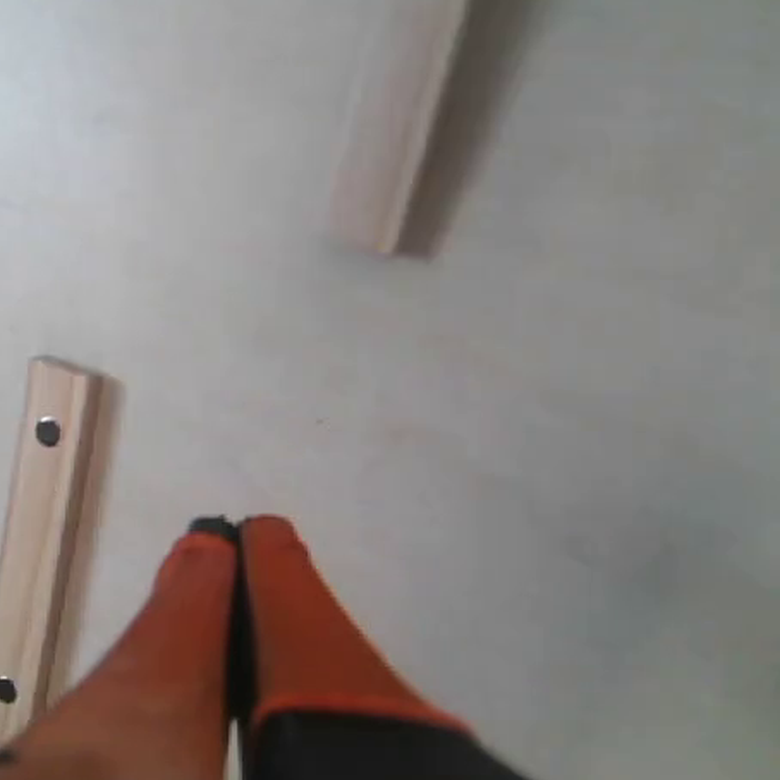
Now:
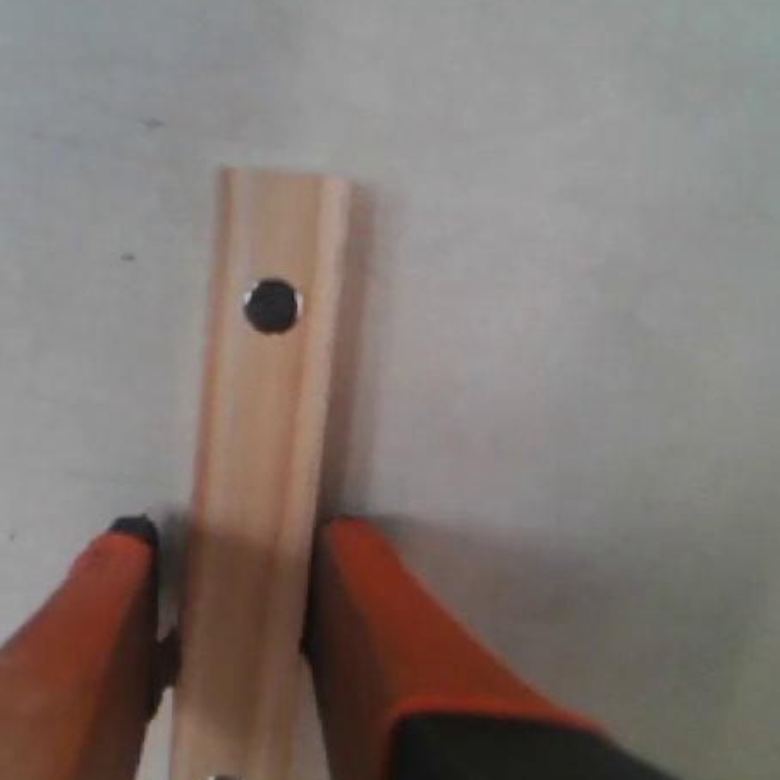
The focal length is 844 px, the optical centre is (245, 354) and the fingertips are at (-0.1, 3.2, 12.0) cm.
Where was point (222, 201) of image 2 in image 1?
[29, 376]
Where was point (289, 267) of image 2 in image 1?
[53, 413]
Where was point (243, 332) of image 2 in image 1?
[33, 444]
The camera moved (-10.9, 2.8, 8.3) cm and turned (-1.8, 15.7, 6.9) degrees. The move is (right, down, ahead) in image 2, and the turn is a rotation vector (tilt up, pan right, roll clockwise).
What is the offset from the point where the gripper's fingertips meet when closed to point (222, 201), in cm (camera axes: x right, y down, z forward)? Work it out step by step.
Same point in image 1: (29, 376)
Lens distortion: small
With the camera's turn undone = (29, 376) rotated by (1.8, -15.7, -6.9) degrees = (-239, 394)
Disparity in x = -239 - 222 = -461 px
Pixels from centre = -239 - 245 = -484 px
Depth = (focal length · move right - pixels from centre · move ahead) / disparity = (844 · (-10.9) - (-484) · 8.3) / (-461) = (-9199.6 - (-4017.2)) / (-461) = -5182.4 / (-461) = 11.2 cm
Right of the camera = (x - centre x) · depth / focal length = (222 - 245) · 11.2 / 844 = -0.3 cm
Down from the camera = (y - centre y) · depth / focal length = (201 - 354) · 11.2 / 844 = -2.0 cm
From the fingertips = (right, down, depth) - fingertips = (-0.3, -2.0, 11.2) - (-0.1, 3.2, 12.0) = (-0.2, -5.2, -0.8) cm
Would closing now pinch that exact spot? no
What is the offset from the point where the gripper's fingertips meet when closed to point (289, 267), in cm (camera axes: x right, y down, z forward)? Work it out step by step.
Same point in image 1: (53, 413)
Lens distortion: small
With the camera's turn undone = (53, 413) rotated by (1.8, -15.7, -6.9) degrees = (-204, 431)
Disparity in x = -204 - 289 = -493 px
Pixels from centre = -204 - 245 = -449 px
Depth = (focal length · move right - pixels from centre · move ahead) / disparity = (844 · (-10.9) - (-449) · 8.3) / (-493) = (-9199.6 - (-3726.7)) / (-493) = -5472.9 / (-493) = 11.1 cm
Right of the camera = (x - centre x) · depth / focal length = (289 - 245) · 11.1 / 844 = 0.6 cm
Down from the camera = (y - centre y) · depth / focal length = (267 - 354) · 11.1 / 844 = -1.1 cm
From the fingertips = (right, down, depth) - fingertips = (0.6, -1.1, 11.1) - (-0.1, 3.2, 12.0) = (0.7, -4.3, -0.9) cm
Would closing now pinch that exact spot? no
